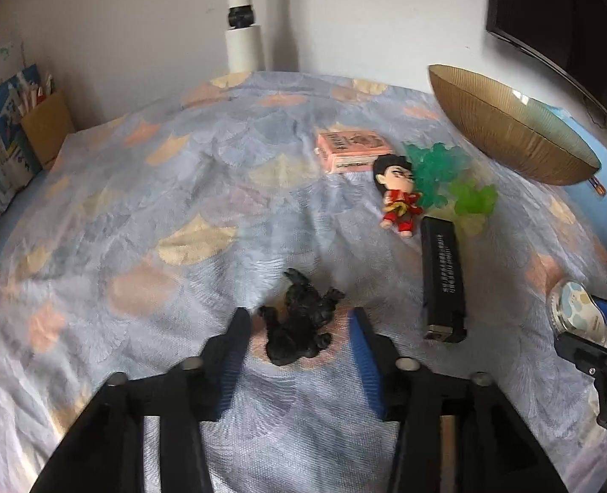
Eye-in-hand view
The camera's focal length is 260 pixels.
Input: Is the white pole at 245,27 out past 53 cm from the camera? (yes/no)
Output: no
Input: Can you tell me which is farther away, the pink box at 351,150 or the red-clad doll at 398,193?
Output: pink box
Input: Give me the depth of the black animal figurine at 300,325. Answer in cm.
Output: 11.5
Input: Tell me the distance from the viewpoint to the long black box at 443,278. Answer in cm.
Output: 12.6
Input: Would you say pixel 260,186 is behind pixel 199,330, depth-wise, from the camera's view? (yes/no)
Output: yes
